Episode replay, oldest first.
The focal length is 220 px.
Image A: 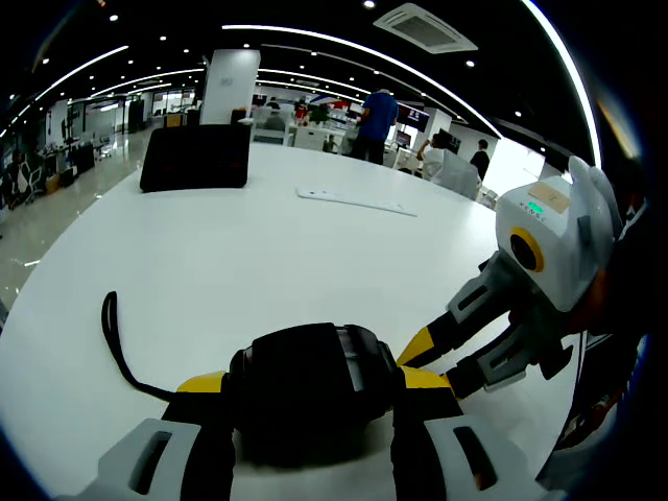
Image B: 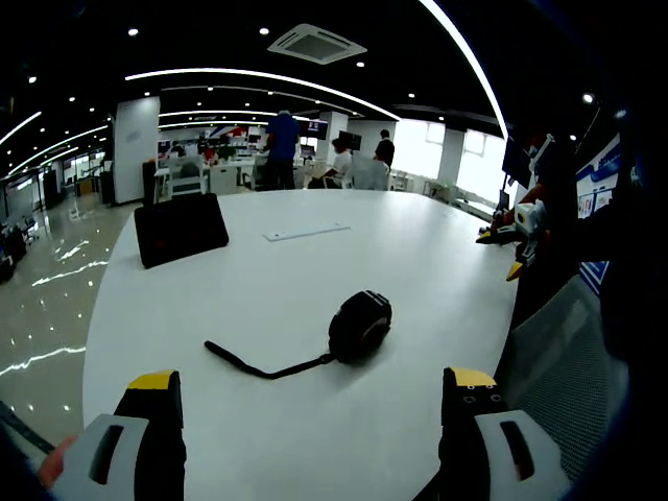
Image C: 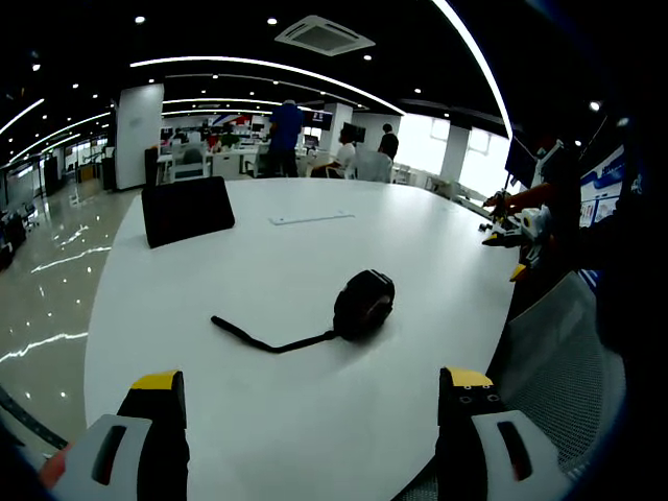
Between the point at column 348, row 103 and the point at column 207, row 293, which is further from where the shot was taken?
point at column 348, row 103
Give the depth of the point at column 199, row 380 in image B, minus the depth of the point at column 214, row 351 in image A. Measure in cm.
6.8
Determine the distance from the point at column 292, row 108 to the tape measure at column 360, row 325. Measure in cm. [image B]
786.7
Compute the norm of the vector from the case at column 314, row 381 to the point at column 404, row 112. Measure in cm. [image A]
427.6
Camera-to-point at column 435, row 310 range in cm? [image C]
37.8
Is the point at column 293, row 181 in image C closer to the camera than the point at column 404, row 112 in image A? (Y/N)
Y.
